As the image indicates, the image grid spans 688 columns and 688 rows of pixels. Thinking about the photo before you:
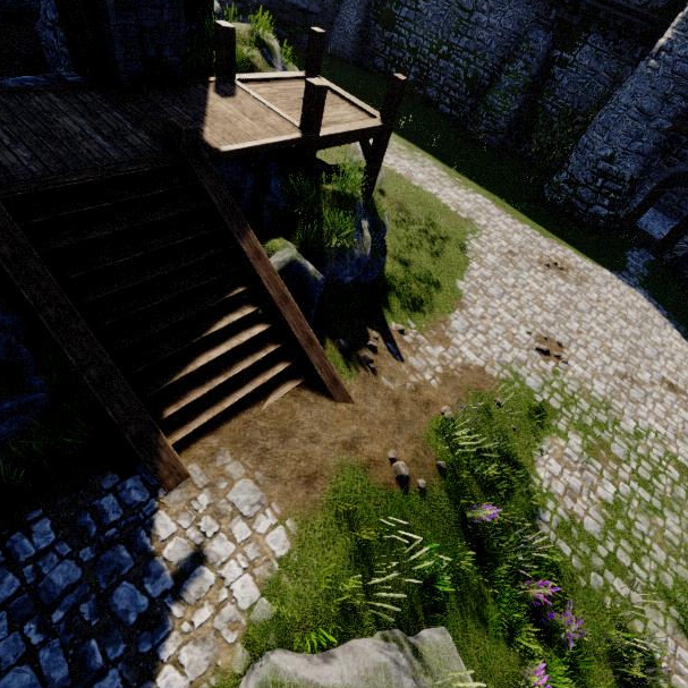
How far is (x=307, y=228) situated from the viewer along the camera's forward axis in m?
7.92

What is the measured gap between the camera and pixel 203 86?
27.5 feet

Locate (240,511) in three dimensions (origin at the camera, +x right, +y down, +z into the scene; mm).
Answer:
(-1443, 2356, 5080)

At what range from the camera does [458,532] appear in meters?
7.02

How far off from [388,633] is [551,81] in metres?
27.9

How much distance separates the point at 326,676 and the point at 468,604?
357cm

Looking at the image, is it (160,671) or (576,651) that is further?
(576,651)

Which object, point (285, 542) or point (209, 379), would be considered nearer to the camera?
point (285, 542)

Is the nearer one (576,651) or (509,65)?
(576,651)

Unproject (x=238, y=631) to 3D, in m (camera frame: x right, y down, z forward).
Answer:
(-1.24, 3.39, 4.25)

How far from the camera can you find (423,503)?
668 centimetres

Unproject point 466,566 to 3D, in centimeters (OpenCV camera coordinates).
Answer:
(223, 406, 653)

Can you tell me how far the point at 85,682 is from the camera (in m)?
3.72

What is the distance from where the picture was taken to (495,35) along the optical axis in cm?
2205

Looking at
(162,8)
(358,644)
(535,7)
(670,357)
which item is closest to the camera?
(358,644)

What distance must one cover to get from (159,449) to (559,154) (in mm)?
27193

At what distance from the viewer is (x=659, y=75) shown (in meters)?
15.8

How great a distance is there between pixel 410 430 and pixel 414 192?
1264cm

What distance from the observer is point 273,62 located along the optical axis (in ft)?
36.7

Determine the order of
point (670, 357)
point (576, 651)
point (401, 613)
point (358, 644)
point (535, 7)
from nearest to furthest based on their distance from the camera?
point (358, 644)
point (401, 613)
point (576, 651)
point (670, 357)
point (535, 7)

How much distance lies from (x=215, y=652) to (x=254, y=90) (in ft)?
36.9

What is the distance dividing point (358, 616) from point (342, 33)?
3417 centimetres

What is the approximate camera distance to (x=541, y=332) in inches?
486
